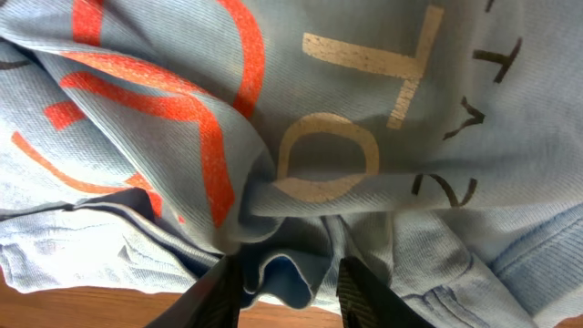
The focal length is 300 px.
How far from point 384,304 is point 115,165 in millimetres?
84

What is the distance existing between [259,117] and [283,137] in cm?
1.0

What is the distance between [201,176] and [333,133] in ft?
0.139

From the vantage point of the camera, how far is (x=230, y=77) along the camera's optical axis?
87 millimetres

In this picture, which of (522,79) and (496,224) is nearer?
(522,79)

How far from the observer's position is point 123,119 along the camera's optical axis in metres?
0.081

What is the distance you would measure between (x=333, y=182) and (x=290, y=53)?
1.65 inches

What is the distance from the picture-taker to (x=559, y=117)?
0.259 feet

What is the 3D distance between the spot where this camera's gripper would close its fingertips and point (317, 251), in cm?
1.6

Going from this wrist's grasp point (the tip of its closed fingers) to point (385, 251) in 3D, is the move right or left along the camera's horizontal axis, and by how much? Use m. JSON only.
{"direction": "right", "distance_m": 0.033}

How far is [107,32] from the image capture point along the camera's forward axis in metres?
0.080

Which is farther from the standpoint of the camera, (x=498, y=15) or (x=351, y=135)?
(x=351, y=135)

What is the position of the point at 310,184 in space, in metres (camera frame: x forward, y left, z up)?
(0.097, -0.007, -0.007)

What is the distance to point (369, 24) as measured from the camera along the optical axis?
7.3 centimetres

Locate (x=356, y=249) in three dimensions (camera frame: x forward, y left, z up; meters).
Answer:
(0.104, -0.024, -0.030)

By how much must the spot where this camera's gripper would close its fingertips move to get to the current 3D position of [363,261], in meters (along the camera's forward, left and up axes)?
(0.008, -0.026, 0.001)

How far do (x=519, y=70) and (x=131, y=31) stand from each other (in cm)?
10.5

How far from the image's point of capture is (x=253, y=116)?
92mm

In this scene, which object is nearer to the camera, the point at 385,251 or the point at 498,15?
the point at 498,15

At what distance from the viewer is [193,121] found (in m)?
0.085

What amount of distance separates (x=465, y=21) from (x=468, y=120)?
27mm

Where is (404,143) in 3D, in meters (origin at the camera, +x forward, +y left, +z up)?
(0.090, -0.035, 0.006)

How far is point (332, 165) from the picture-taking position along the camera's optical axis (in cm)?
9.8

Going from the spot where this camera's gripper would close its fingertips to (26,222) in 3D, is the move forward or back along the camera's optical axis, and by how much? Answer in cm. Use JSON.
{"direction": "forward", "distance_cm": 4.8}

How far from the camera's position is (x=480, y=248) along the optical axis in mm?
106
